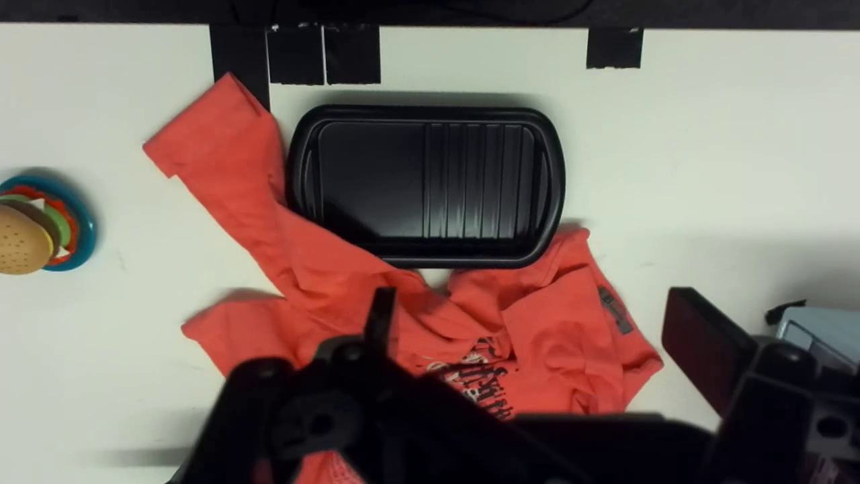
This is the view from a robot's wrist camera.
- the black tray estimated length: 25.6 cm
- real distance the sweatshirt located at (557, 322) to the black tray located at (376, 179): 23.5 cm
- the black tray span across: 15.1 cm
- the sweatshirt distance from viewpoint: 50.9 cm
